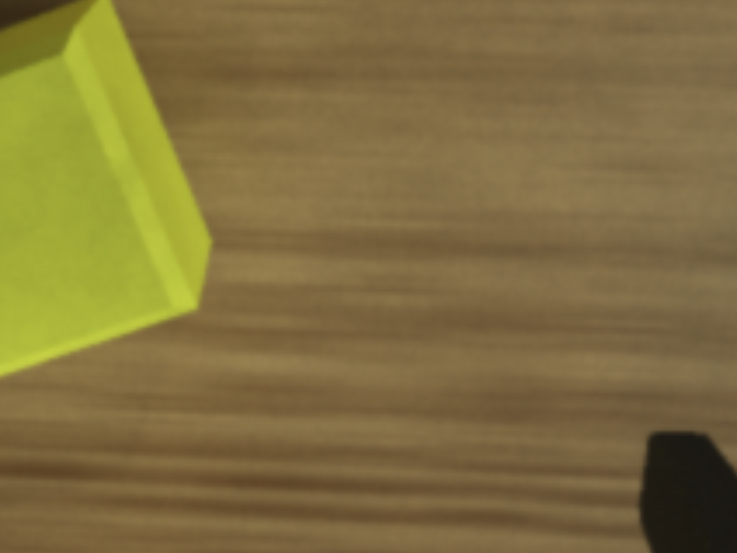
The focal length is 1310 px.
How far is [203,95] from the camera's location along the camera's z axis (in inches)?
4.76

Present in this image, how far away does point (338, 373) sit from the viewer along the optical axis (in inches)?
5.22

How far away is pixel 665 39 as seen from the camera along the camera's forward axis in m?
0.121

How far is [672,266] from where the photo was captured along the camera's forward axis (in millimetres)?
129

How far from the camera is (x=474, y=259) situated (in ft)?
0.421

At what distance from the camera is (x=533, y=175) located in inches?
4.93
